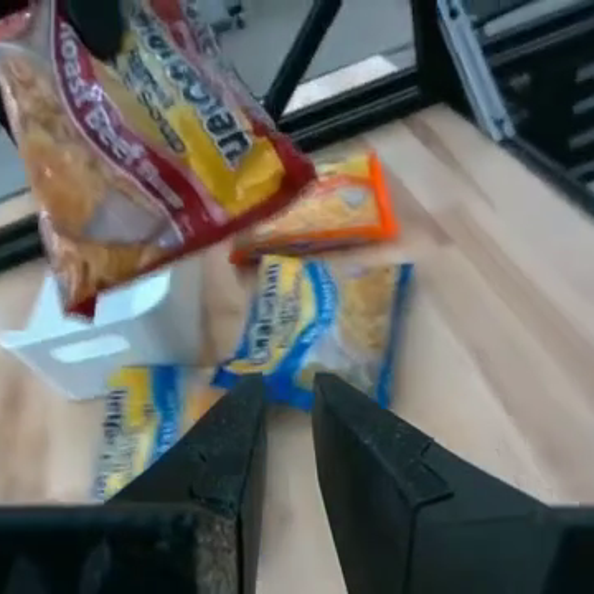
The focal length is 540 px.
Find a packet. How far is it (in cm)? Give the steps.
Position in the image: (325, 319)
Edge pixels: (249, 316), (397, 344)
Size in the image = √((397 − 249)² + (344 − 316)²) = 151 px
True size ≈ 10.9 cm
Distance = focal length × true size ÷ size in the image = 540 × 10.9 ÷ 151 = 39.0 cm
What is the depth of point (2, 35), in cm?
20.9
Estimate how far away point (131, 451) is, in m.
0.349
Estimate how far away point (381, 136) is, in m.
0.569
